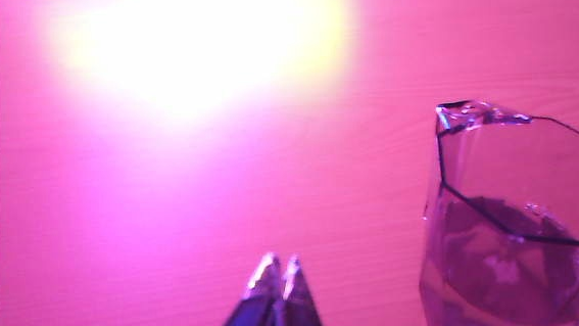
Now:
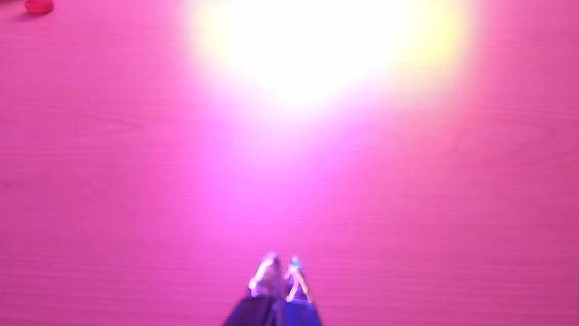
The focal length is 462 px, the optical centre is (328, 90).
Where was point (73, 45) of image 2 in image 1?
out of view
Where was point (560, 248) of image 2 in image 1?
[390, 217]
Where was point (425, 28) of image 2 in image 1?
[277, 24]
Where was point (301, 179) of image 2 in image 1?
[140, 194]
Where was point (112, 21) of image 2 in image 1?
out of view
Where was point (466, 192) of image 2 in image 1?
[308, 179]
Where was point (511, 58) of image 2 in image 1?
[356, 46]
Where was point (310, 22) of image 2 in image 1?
[159, 29]
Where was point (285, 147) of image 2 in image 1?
[123, 163]
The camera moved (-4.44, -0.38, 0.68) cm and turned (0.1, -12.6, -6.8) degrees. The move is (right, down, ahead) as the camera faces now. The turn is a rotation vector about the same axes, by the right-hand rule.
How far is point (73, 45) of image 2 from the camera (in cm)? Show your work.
In image 1: out of view, so can't triangulate
Depth ≈ 51.3 cm
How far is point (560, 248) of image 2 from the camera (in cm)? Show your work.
In image 1: (390, 217)
Lens distortion: small
With the camera's turn undone = (390, 217) rotated by (-0.1, 12.6, 6.8) degrees = (481, 238)
Parallax in x = 481 − 560 = -79 px
Pixels from centre = 481 − 328 = 153 px
Depth = (focal length × move right − pixels from centre × move ahead) ÷ parallax = (462 × (-4.44) − 153 × 0.68) ÷ (-79) = (-2051.28 − 104.04) ÷ (-79) = -2155.32 ÷ (-79) = 27.3 cm
